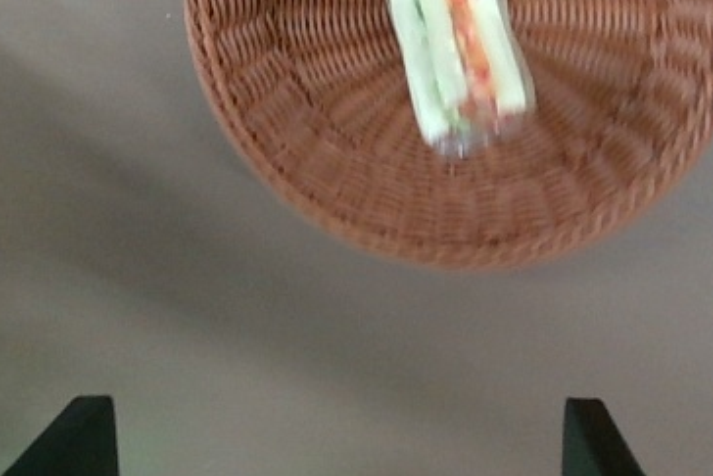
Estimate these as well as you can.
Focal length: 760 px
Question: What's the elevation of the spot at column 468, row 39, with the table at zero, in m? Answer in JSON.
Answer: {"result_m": 0.103}

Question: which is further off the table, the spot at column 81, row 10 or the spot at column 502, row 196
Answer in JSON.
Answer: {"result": "spot at column 502, row 196"}

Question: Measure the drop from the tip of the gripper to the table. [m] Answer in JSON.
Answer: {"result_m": 0.316}

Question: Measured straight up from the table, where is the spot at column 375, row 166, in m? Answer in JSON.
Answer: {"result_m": 0.016}

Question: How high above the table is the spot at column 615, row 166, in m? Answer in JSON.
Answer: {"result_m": 0.036}

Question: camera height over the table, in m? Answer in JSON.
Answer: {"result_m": 0.446}

